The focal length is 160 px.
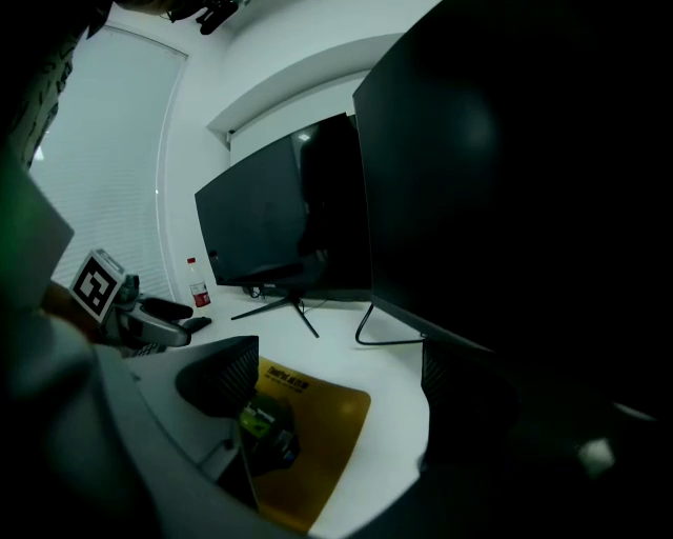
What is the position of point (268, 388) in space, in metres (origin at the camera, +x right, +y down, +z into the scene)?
(-0.107, 0.199, 0.206)

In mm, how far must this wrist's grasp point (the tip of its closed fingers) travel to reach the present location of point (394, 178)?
159

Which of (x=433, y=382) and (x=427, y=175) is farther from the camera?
(x=427, y=175)

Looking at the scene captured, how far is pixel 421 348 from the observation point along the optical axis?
251mm

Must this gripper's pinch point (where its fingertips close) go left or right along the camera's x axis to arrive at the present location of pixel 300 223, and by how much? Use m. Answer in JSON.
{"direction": "left", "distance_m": 0.070}

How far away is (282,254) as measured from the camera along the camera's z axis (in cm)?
37.9

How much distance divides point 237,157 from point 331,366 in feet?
3.621

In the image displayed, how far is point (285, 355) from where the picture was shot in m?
0.288

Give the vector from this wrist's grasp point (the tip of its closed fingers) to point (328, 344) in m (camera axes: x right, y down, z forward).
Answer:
(-0.008, 0.113, 0.204)

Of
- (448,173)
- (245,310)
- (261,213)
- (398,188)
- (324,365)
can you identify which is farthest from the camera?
(245,310)

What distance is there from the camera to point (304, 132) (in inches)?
10.53

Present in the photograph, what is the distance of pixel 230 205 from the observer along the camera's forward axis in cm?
39.2

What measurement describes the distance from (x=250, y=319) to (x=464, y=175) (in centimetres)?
55.9

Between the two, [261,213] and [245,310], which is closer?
[261,213]

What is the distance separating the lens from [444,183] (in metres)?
0.097

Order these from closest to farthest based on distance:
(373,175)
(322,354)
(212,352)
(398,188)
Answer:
(212,352) → (398,188) → (373,175) → (322,354)

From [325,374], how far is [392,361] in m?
0.115

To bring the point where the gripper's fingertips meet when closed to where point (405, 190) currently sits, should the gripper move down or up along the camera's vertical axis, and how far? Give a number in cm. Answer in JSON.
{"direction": "up", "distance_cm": 12.3}

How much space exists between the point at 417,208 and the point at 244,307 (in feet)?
2.044

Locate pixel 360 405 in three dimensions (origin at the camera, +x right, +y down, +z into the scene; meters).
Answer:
(0.032, 0.186, 0.168)

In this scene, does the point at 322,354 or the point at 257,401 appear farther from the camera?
the point at 322,354

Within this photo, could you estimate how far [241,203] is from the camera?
376 millimetres

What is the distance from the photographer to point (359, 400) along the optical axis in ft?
0.578

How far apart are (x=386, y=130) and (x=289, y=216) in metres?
0.259

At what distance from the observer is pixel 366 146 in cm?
17.1

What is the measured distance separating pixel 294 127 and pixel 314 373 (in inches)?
35.92

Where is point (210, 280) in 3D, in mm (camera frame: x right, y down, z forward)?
(-668, 83, 722)
